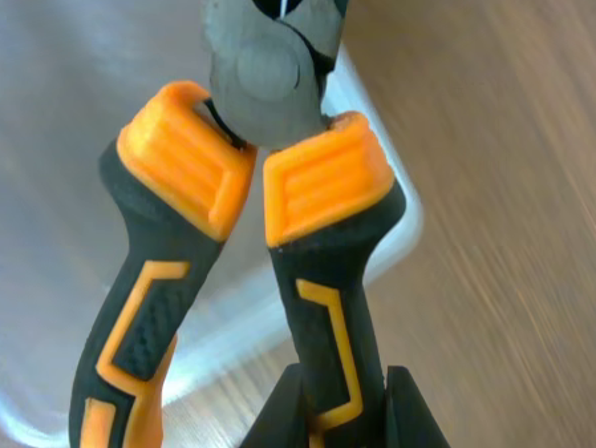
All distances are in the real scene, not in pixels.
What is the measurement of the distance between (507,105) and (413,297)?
0.14m

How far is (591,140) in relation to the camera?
0.933 feet

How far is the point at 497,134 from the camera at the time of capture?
0.28 metres

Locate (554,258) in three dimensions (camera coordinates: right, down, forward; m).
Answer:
(0.181, 0.024, 0.287)

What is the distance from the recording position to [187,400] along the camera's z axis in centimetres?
28.0

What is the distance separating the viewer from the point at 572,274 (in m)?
0.29

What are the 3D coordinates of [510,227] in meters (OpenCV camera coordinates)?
(0.147, 0.003, 0.284)

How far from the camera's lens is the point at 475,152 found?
281mm

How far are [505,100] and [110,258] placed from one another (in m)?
0.28

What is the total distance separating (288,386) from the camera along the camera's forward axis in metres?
0.08

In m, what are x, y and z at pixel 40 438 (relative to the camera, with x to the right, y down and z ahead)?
(-0.156, 0.131, 0.277)

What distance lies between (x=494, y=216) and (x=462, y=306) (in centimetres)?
6.6

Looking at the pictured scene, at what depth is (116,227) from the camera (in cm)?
27.3

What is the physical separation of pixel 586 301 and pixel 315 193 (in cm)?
31.1

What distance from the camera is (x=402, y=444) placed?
6.0 centimetres

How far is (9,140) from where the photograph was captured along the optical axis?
268 mm

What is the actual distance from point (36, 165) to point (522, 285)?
32.0 centimetres

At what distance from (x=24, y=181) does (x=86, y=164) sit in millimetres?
36
